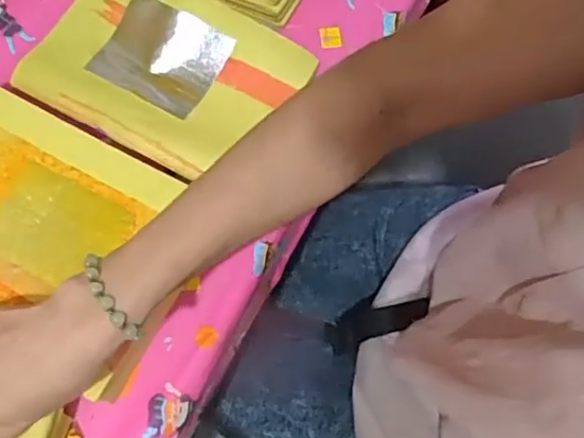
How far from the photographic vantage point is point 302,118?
0.361m

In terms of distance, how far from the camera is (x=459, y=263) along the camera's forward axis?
41.8 cm

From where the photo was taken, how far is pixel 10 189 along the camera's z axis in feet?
1.410

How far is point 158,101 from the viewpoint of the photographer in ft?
1.656

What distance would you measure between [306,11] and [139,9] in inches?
5.86

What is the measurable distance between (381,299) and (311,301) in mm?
146

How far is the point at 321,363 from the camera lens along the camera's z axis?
2.062ft

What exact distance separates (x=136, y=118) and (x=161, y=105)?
2.8 centimetres

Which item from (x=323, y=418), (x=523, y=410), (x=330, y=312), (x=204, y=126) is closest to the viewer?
(x=523, y=410)

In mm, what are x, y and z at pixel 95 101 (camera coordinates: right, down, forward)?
(-164, -99, 485)

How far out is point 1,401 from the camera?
1.068 feet

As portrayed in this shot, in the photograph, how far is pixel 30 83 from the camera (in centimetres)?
49.4

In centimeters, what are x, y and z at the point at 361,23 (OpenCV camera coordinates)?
(6.0, -17.4, 55.2)

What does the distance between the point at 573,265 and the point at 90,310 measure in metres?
0.236

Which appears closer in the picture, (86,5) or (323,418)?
(86,5)

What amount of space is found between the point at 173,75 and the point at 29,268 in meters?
0.208

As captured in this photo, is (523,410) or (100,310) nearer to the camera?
(523,410)

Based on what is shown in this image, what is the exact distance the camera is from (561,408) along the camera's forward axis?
10.15 inches

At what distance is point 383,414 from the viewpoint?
509 millimetres

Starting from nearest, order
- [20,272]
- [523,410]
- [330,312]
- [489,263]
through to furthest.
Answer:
[523,410], [489,263], [20,272], [330,312]

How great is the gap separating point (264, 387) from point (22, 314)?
1.107 ft

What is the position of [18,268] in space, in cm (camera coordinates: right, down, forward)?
(-19.6, 3.6, 41.1)

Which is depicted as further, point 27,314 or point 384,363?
point 384,363
